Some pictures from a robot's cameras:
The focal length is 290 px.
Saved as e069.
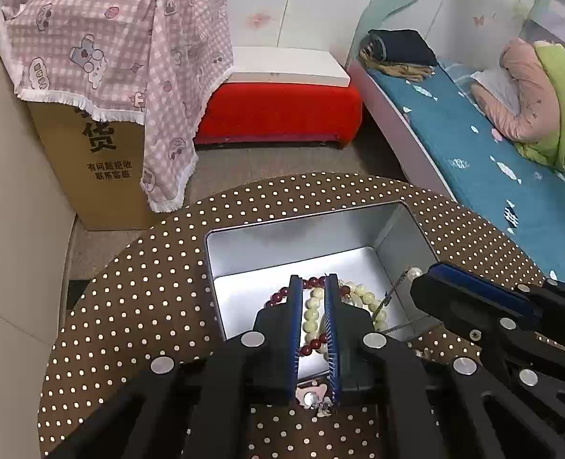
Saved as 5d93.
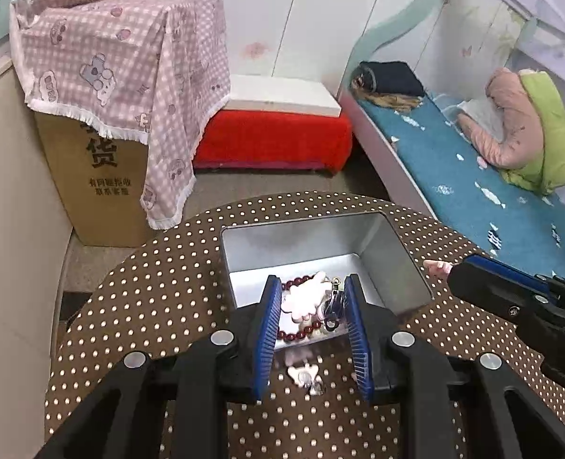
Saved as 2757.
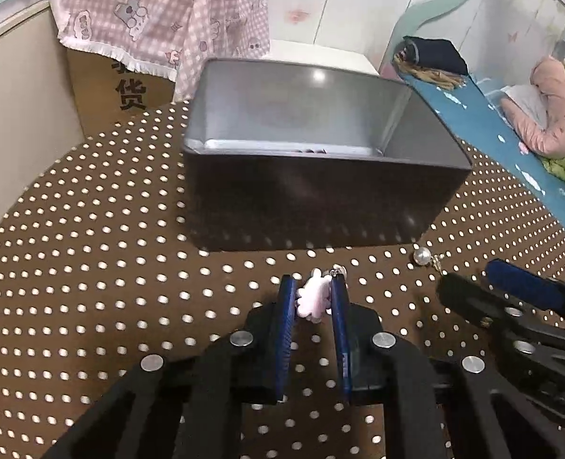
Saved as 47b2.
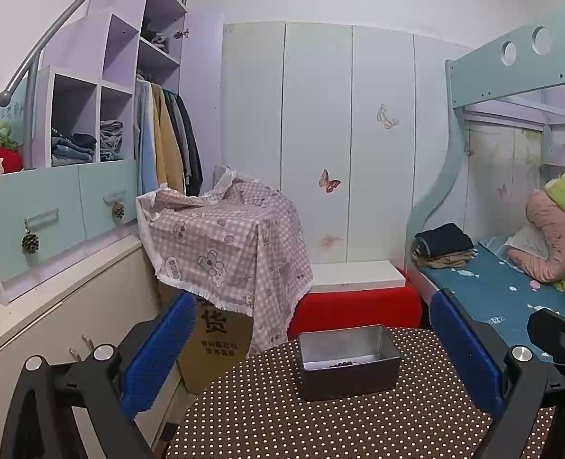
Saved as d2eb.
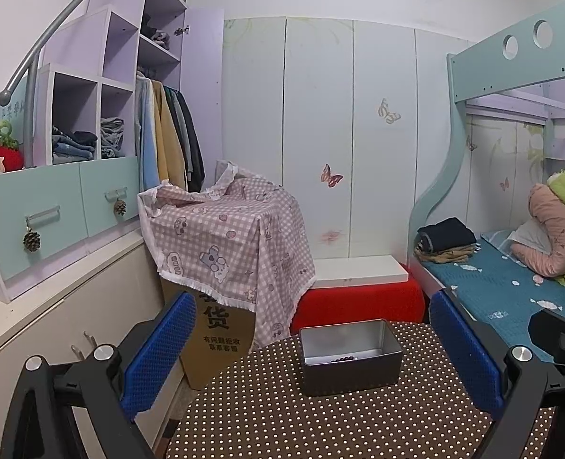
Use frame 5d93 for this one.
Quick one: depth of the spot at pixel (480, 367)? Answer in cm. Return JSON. {"value_cm": 6.0}
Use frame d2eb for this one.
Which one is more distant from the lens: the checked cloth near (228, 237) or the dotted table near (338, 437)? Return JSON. {"value": "checked cloth"}
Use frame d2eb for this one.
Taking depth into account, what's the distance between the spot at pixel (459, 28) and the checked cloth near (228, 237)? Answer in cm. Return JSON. {"value_cm": 196.0}
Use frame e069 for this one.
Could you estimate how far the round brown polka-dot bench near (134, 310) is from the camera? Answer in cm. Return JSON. {"value_cm": 20.0}
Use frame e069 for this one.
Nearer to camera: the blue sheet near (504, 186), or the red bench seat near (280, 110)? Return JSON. {"value": "blue sheet"}
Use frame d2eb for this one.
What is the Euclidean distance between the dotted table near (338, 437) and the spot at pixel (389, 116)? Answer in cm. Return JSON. {"value_cm": 165.9}
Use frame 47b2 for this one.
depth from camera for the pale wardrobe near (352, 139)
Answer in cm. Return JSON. {"value_cm": 161.4}
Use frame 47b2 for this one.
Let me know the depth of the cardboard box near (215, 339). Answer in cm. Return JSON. {"value_cm": 111.9}
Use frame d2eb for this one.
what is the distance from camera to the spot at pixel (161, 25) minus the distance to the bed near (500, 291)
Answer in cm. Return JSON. {"value_cm": 31.0}
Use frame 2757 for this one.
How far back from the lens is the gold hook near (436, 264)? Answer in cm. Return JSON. {"value_cm": 16.9}
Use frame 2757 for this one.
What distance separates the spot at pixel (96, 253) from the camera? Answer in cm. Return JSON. {"value_cm": 14.4}
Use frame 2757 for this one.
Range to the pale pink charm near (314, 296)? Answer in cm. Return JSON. {"value_cm": 12.6}
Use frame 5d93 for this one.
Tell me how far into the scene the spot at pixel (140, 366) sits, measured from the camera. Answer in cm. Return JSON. {"value_cm": 7.1}
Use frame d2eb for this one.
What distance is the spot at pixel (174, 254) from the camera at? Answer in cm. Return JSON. {"value_cm": 101.9}
